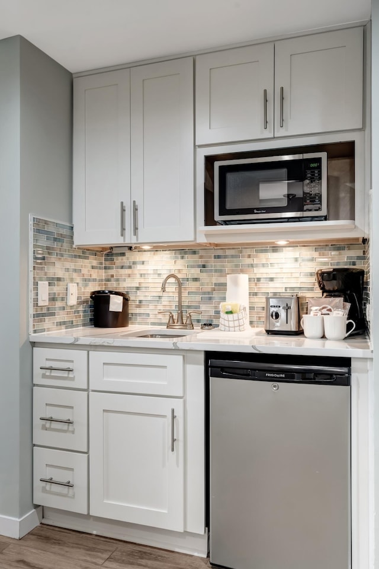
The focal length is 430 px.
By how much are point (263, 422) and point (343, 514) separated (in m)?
0.45

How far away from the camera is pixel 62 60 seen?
2.37m

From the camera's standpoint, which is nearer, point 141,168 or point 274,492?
point 274,492

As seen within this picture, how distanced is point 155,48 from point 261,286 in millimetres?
1396

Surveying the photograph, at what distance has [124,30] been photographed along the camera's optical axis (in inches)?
82.2

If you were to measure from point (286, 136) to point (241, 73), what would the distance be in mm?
405

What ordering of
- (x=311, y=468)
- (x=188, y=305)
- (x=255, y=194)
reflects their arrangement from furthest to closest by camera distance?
(x=188, y=305) → (x=255, y=194) → (x=311, y=468)

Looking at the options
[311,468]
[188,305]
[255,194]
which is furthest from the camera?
[188,305]

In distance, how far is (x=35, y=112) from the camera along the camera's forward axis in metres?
2.27

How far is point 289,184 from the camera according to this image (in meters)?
2.06

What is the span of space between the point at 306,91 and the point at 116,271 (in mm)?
1544

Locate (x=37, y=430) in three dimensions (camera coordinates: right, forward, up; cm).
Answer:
(-78, 223, -75)

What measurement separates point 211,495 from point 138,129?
1.87 m

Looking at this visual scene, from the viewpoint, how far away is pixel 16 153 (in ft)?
7.09

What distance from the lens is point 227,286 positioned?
2.49 metres

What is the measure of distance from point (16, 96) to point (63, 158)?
0.40 metres

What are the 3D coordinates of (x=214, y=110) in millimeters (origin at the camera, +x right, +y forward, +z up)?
(126, 2232, 893)

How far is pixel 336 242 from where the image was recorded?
2.35 m

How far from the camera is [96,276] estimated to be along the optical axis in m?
2.81

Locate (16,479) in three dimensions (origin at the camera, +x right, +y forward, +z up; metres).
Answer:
(-0.85, 2.14, -0.96)

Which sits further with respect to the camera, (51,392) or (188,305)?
(188,305)

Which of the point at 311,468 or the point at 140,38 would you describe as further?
the point at 140,38

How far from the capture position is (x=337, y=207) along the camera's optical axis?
90.3 inches
